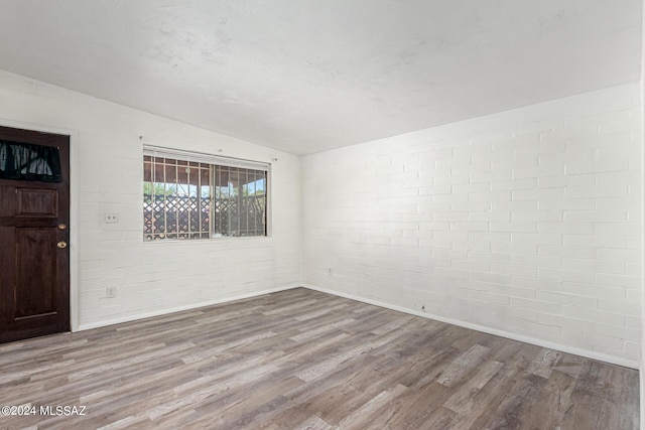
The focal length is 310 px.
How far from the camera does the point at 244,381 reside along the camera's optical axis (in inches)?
99.4

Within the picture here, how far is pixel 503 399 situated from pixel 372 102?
298 cm

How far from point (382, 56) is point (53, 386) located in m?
3.73

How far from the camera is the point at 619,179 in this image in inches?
112

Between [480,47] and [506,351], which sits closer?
[480,47]

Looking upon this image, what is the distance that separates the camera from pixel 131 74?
317 cm

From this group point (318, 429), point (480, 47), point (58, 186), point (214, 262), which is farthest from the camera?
point (214, 262)

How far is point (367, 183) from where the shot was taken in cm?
494

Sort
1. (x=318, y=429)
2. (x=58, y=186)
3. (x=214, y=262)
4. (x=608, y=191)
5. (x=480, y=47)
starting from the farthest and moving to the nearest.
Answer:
1. (x=214, y=262)
2. (x=58, y=186)
3. (x=608, y=191)
4. (x=480, y=47)
5. (x=318, y=429)

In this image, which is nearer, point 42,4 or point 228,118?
point 42,4

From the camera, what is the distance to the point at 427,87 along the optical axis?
3.05 m

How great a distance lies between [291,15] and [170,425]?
2828 millimetres

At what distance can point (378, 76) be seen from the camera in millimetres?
2910

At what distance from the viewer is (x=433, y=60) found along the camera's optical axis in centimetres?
259

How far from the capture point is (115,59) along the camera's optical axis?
292 centimetres

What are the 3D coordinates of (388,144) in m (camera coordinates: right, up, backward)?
(0.99, 1.06, -4.65)

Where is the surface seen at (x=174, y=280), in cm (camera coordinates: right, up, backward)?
(-210, -93, -442)

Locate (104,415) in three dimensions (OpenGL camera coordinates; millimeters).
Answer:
(-1457, -1340, -2074)

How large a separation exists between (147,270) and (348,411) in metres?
3.32

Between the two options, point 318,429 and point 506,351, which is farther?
point 506,351

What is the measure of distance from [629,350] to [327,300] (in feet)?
11.4

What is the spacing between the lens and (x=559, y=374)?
8.67 feet

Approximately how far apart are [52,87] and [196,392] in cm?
372
